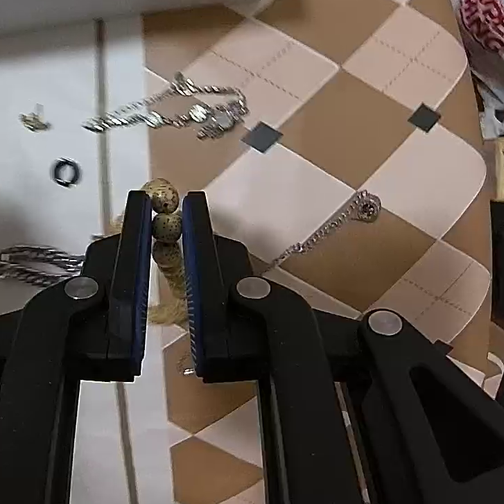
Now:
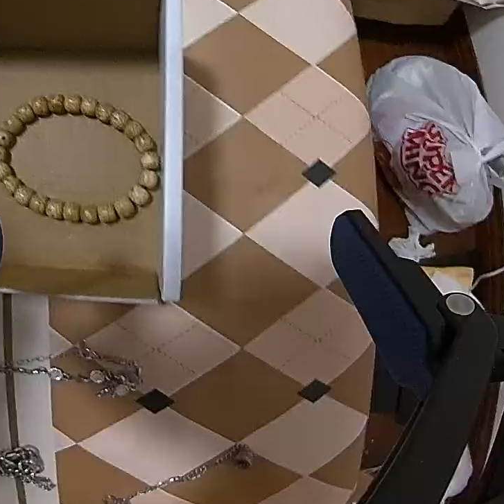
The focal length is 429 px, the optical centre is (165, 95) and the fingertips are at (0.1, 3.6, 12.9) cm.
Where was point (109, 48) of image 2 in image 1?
out of view
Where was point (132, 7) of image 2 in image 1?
out of view
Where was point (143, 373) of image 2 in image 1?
[246, 101]
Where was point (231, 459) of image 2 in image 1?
[355, 210]
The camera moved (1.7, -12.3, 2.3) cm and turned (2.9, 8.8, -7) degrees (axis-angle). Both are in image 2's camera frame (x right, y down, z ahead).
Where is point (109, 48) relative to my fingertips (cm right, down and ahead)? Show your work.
Same point in image 1: out of view, so can't triangulate
Depth by eye ~ 22.4 cm
Right of the camera = (x - centre x) * depth / focal length = (109 - 165) * 22.4 / 429 = -2.9 cm
Down from the camera = (y - centre y) * depth / focal length = (48 - 95) * 22.4 / 429 = -2.5 cm
Offset = (right, down, depth) - fingertips = (-2.9, -2.5, 22.4) - (0.1, 3.6, 12.9) = (-3.0, -6.1, 9.5) cm
Would the fingertips close on that exact spot? no
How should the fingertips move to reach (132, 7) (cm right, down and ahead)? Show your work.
Same point in image 1: out of view, so can't triangulate
Depth by eye ~ 18.4 cm
Right of the camera = (x - centre x) * depth / focal length = (132 - 165) * 18.4 / 429 = -1.4 cm
Down from the camera = (y - centre y) * depth / focal length = (7 - 95) * 18.4 / 429 = -3.8 cm
Offset = (right, down, depth) - fingertips = (-1.4, -3.8, 18.4) - (0.1, 3.6, 12.9) = (-1.5, -7.4, 5.5) cm
Would the fingertips close on that exact spot? no
